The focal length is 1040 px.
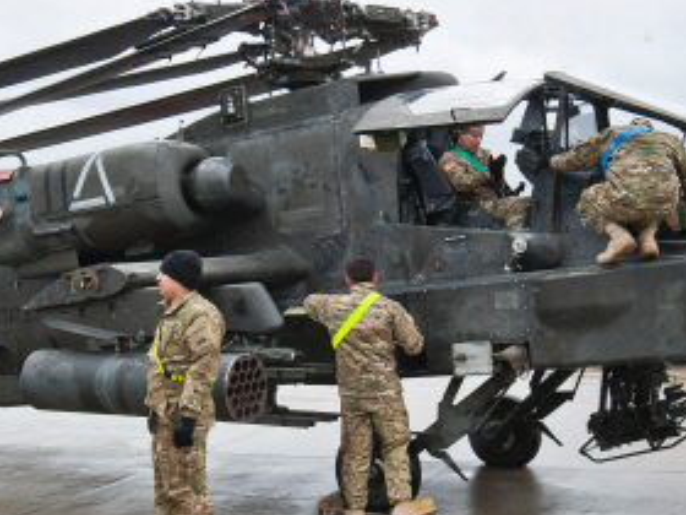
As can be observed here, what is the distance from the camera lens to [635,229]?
20.4 feet

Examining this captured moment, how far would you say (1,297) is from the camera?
8880mm

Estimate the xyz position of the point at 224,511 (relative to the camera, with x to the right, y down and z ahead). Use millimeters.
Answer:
(-832, 1774, 7162)

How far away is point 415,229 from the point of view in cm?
707

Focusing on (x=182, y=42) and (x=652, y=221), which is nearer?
(x=652, y=221)

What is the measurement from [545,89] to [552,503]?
280 cm

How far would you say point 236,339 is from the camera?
7.34 m

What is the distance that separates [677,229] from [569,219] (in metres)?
0.67

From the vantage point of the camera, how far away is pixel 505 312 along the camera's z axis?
6530 mm

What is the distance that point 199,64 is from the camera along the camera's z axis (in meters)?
8.15

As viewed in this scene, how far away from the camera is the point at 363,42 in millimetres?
8246

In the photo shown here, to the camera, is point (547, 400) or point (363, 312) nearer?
point (363, 312)

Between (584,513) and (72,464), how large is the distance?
4.65 meters

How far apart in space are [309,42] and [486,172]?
1.72 meters

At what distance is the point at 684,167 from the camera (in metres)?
6.24

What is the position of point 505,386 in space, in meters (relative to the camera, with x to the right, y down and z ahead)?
(1.08, 0.85, 6.85)

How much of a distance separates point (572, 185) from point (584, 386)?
785 centimetres

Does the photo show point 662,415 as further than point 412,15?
No

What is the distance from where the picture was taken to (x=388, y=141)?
6973 millimetres

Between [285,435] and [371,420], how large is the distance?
419 cm

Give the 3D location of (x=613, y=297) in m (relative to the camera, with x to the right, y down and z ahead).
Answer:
(1.61, 0.24, 6.17)
